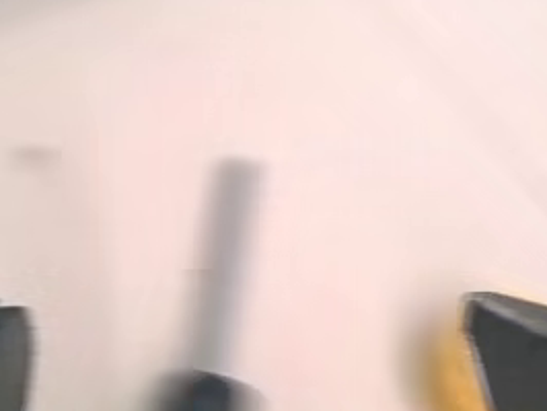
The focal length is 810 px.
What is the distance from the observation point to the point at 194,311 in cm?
20.0

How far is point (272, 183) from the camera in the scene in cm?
23.0

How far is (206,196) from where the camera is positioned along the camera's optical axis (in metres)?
0.219

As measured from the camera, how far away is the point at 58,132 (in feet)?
0.695

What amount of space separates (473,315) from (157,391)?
101 mm

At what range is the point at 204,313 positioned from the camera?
20.0 cm

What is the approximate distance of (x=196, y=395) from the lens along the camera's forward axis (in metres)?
0.178

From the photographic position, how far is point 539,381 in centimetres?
8.6

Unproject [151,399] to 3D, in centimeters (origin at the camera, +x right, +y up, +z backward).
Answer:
(-2.9, -4.5, -18.3)

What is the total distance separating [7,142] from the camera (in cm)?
20.4

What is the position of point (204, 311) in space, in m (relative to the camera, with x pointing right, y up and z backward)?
(-0.018, -0.027, -0.201)

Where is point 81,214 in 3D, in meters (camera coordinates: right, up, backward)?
(-0.049, -0.002, -0.201)

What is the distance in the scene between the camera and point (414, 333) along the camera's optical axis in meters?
0.221
